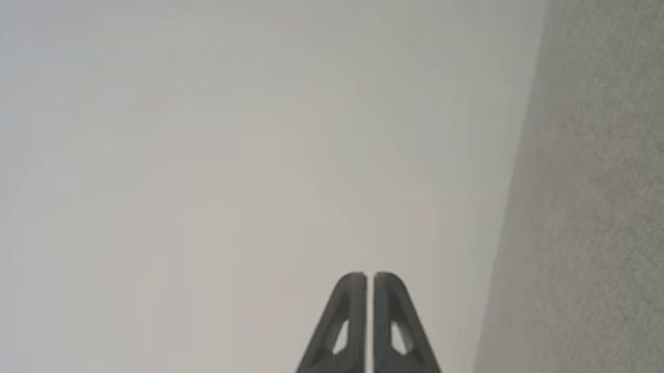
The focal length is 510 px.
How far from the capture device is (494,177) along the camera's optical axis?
0.594 metres

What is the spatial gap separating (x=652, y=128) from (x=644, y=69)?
0.085 ft

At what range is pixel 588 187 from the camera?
25.1 cm

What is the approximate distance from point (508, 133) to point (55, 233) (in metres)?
0.513

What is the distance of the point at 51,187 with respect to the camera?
21.94 inches

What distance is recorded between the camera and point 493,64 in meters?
0.538

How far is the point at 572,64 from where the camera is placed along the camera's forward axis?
0.921 ft

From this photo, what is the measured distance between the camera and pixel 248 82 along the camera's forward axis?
52.6cm

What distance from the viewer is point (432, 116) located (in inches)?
21.72

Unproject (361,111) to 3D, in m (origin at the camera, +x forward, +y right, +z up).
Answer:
(0.543, 0.031, 0.078)

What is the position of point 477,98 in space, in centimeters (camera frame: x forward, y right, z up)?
(55.4, 15.8, 9.4)

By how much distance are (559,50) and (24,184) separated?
52.6 centimetres

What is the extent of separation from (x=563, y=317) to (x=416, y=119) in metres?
0.310

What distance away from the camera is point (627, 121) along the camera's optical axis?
217mm

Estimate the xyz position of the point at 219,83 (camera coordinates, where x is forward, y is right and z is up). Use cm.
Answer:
(52.4, -11.1, 10.1)

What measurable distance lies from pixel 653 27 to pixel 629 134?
0.044 metres

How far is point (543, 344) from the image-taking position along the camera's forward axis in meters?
0.308
